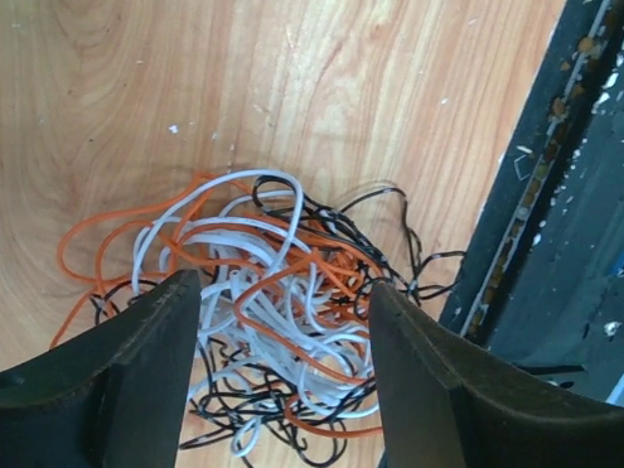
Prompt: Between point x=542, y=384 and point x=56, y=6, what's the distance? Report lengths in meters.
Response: 0.155 meters

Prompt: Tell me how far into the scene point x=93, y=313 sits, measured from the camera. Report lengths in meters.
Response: Looks like 0.210 meters.

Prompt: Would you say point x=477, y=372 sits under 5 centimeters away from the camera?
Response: no

